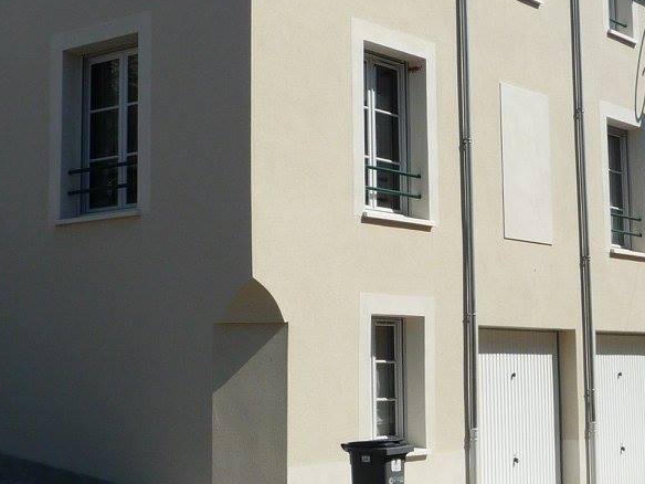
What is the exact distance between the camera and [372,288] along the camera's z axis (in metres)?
12.9

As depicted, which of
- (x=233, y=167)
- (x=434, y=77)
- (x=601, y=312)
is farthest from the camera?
(x=601, y=312)

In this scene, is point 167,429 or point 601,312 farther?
point 601,312

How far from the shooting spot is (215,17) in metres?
12.1

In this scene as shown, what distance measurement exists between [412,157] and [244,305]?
3.10 metres

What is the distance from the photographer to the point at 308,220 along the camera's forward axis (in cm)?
1225

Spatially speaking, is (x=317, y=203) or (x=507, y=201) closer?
(x=317, y=203)

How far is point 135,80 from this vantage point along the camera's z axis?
1328 centimetres

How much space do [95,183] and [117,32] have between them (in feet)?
5.33

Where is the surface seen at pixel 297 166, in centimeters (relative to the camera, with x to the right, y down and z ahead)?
(-24, -72, 1221)

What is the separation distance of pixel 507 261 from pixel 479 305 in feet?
2.78

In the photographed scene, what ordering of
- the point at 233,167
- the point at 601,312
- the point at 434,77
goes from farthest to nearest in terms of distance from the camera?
the point at 601,312
the point at 434,77
the point at 233,167

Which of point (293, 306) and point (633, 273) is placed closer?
point (293, 306)

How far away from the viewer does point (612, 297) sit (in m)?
17.1

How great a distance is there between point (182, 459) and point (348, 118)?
3.69 m

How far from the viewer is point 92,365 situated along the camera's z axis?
12955mm

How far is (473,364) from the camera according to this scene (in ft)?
46.0

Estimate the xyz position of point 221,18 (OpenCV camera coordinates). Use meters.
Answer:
(-0.96, -2.11, 12.03)

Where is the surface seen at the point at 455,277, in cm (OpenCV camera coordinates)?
(145, 39, 1404)

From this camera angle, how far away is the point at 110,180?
1335 centimetres

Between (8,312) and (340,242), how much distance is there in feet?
12.7

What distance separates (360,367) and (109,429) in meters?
2.54

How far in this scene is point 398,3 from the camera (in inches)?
535
